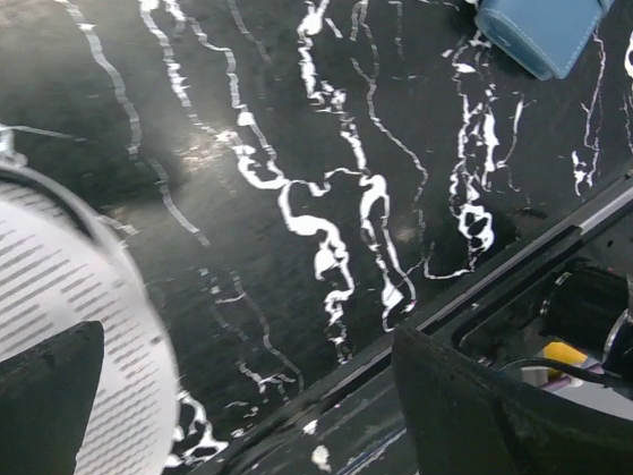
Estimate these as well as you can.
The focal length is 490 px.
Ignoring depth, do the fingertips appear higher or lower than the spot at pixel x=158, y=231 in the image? Lower.
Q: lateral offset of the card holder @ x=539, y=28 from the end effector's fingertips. 159 millimeters right.
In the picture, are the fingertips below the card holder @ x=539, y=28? Yes.
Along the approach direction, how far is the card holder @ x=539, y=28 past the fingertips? 192 millimeters.
